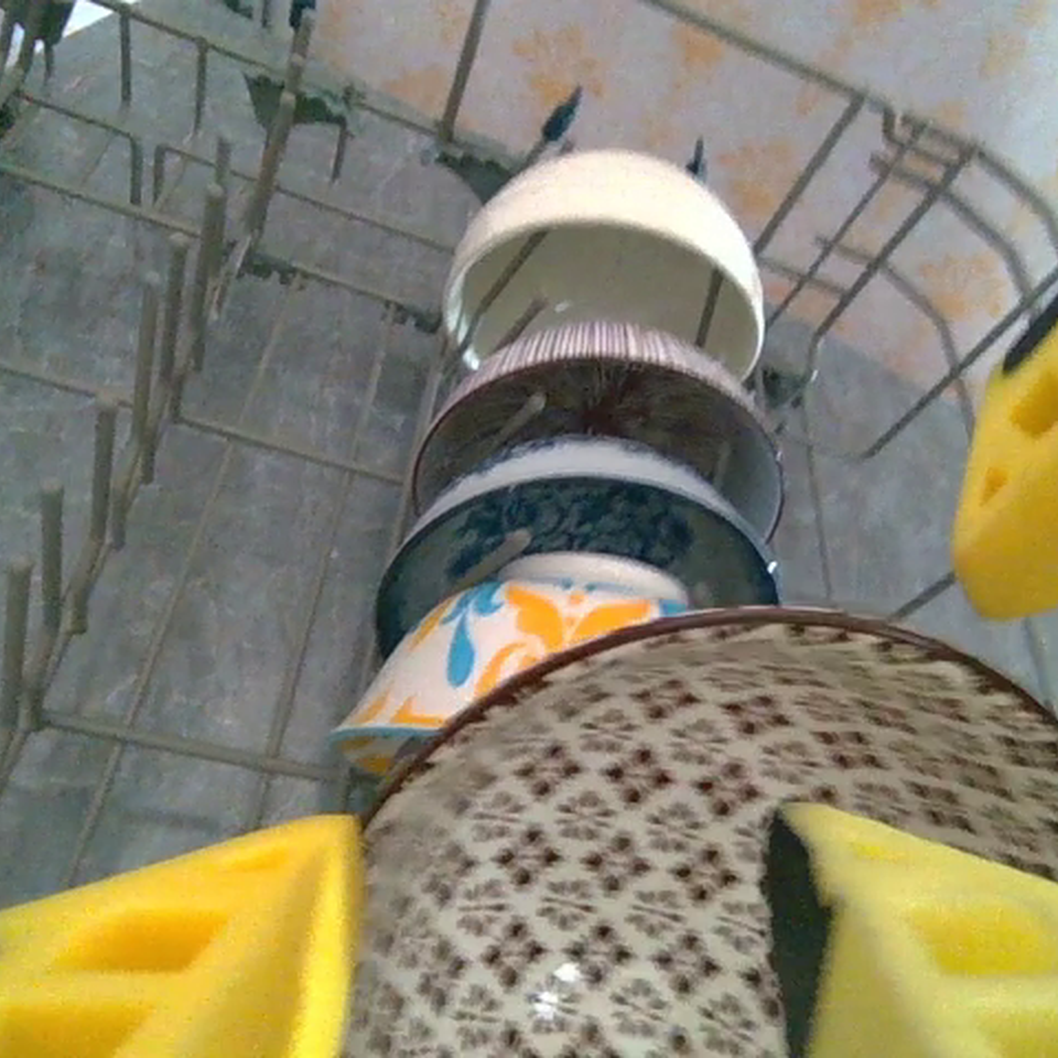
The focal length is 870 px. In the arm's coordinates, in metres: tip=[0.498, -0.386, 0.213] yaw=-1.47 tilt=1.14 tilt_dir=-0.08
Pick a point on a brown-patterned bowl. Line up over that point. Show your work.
Brown-patterned bowl: pixel (565, 858)
Where the gripper would land: (427, 964)
Error right in the image ≈ 0.021 m
Error up in the image ≈ 0.017 m
Image right, in the arm's axes = (cos(yaw), sin(yaw)) = (cos(-1.47), sin(-1.47)) = (0.101, -0.995)
Image up, in the arm's axes = (-sin(yaw), cos(yaw)) = (0.995, 0.101)
Move = error right × image right + error up × image up = 0.021 × (0.101, -0.995) + 0.017 × (0.995, 0.101) = (0.019, -0.019) m
Goal = tip + move = (0.498, -0.386) + (0.019, -0.019) = (0.517, -0.405) m
Length of the move = √(0.019² + (-0.019)²) = 0.027 m
Lined up before moving (within 0.02 m)? 0.027 ≥ 0.02, so no
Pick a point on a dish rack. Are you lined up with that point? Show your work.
Dish rack: pixel (162, 208)
Where the gripper would land: (427, 964)
Error right in the image ≈ -0.124 m
Error up in the image ≈ 0.323 m
Image right, in the arm's axes = (cos(yaw), sin(yaw)) = (cos(-1.47), sin(-1.47)) = (0.101, -0.995)
Image up, in the arm's axes = (-sin(yaw), cos(yaw)) = (0.995, 0.101)
Move = error right × image right + error up × image up = -0.124 × (0.101, -0.995) + 0.323 × (0.995, 0.101) = (0.309, 0.156) m
Goal = tip + move = (0.498, -0.386) + (0.309, 0.156) = (0.807, -0.230) m
Length of the move = √(0.309² + 0.156²) = 0.346 m
Lined up (within 0.02 m)? 0.346 ≥ 0.02, so no
